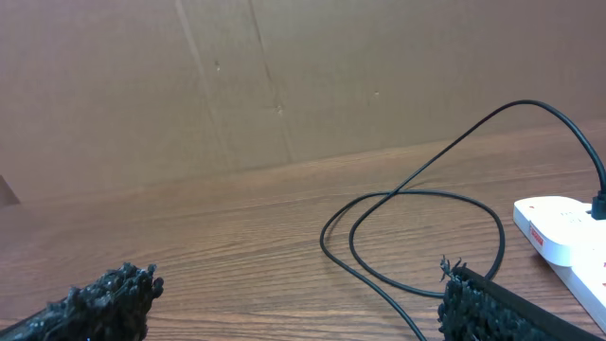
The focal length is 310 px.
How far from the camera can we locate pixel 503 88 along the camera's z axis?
0.530m

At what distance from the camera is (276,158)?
2.174 ft

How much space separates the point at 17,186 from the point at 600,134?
4.248 feet

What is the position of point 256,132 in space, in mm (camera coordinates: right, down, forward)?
(-93, -77, 644)

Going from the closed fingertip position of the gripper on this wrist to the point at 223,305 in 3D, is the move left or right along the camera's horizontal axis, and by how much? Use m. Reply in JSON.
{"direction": "left", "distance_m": 0.087}

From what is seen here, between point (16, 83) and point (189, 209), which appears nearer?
point (189, 209)

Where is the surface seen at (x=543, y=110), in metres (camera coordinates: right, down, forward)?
(0.426, -0.103, 0.535)

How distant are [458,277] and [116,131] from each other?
2.555ft

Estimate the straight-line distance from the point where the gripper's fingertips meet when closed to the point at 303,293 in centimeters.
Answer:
26.1

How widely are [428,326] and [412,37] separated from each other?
0.447 m

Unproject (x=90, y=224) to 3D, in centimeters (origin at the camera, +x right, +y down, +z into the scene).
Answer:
(-43.5, 11.4, 63.0)

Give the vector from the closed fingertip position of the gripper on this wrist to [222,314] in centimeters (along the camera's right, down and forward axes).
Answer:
(-8.5, 12.5, 24.0)

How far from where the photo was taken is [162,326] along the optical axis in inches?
13.39

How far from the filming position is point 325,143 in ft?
2.063

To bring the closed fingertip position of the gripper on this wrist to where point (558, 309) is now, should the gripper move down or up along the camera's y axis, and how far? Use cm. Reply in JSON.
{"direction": "down", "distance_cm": 8.2}

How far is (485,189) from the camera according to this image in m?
0.419

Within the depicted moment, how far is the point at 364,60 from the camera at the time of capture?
0.547m

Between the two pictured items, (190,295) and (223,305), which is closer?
(223,305)

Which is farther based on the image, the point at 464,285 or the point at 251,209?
the point at 251,209

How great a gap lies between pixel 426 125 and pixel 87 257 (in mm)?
645

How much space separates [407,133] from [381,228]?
26.2cm

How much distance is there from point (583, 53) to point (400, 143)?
31.3 cm

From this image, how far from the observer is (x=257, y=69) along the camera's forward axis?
58.7 centimetres

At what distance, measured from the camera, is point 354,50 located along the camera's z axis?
0.544m

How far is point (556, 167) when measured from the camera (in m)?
0.425

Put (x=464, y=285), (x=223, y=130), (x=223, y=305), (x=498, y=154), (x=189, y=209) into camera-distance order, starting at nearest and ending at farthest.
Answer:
(x=464, y=285), (x=223, y=305), (x=498, y=154), (x=189, y=209), (x=223, y=130)

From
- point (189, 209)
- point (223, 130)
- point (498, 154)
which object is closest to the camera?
point (498, 154)
